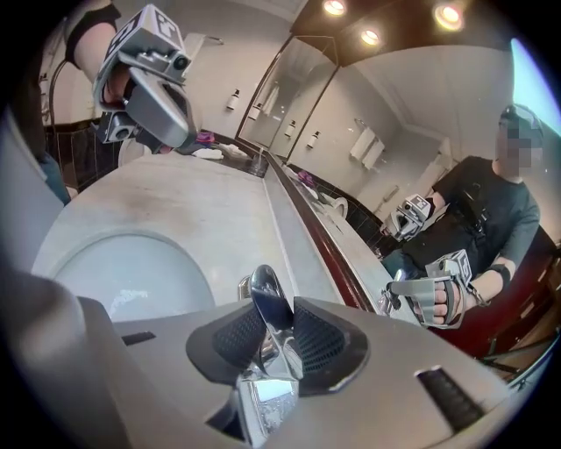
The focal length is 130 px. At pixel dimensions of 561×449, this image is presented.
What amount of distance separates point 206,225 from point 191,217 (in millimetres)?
47

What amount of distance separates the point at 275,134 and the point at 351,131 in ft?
2.634

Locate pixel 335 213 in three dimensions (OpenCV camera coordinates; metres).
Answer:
(0.393, -0.093, 0.920)

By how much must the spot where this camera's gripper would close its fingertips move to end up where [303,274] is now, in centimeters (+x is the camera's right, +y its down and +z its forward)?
(5.2, 4.3, 14.9)

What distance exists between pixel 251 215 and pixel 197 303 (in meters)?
0.291

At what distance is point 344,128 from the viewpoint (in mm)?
1097

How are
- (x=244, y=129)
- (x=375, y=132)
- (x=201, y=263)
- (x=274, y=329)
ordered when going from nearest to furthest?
(x=274, y=329) < (x=201, y=263) < (x=244, y=129) < (x=375, y=132)

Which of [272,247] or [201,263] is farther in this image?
[272,247]

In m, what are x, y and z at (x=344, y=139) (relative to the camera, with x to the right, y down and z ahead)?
(0.659, -0.908, 1.169)

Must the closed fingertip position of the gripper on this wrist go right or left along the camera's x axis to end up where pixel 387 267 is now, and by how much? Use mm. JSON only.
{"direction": "right", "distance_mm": 564}

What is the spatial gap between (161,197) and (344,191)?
1.781 metres

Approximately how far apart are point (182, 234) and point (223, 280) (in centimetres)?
13.5

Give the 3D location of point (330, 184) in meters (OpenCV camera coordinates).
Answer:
(0.588, -0.504, 1.504)

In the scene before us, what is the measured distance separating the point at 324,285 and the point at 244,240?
208mm

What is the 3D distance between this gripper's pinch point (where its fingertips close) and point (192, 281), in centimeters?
17.2

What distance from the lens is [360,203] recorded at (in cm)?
162.2

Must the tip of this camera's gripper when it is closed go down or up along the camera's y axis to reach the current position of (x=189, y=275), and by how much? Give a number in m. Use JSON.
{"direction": "down", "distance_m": 0.033}

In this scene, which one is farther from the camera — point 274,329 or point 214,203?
point 214,203

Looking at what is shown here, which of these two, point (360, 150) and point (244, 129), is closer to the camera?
point (244, 129)

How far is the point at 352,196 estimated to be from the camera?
165.9cm

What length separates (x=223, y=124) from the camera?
0.895m

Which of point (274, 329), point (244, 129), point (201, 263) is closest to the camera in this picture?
point (274, 329)

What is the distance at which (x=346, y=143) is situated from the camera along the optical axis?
1193 mm

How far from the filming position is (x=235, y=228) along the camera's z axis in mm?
337

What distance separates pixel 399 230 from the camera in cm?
30.2

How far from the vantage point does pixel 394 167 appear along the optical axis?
4.010 feet

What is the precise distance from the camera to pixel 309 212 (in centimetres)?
29.1
